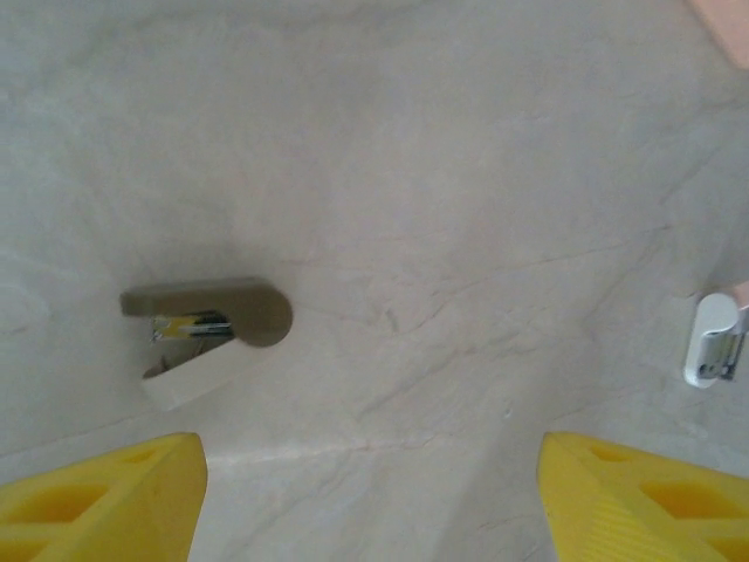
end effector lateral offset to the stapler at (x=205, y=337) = left: 67 millimetres
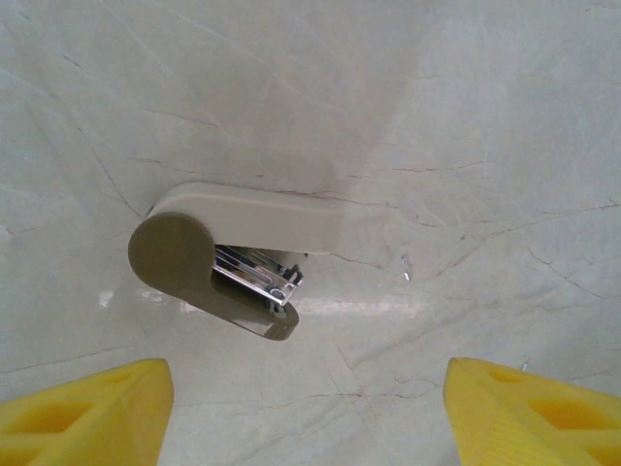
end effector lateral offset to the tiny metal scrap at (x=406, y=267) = right: 43 millimetres
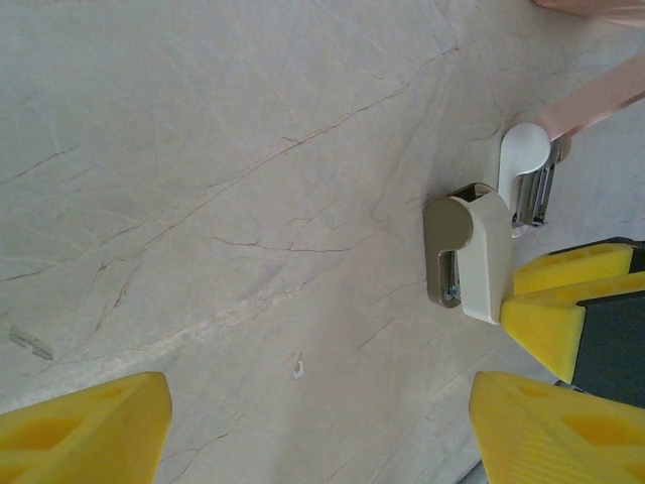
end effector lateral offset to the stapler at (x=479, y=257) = right: 72 millimetres
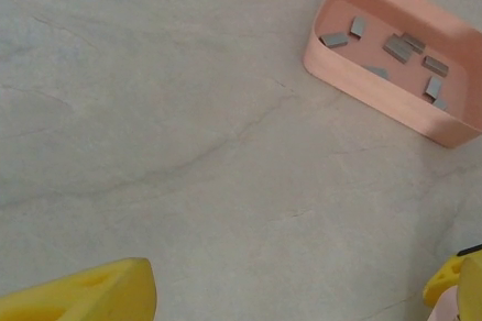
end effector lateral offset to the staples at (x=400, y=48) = right: 98 millimetres
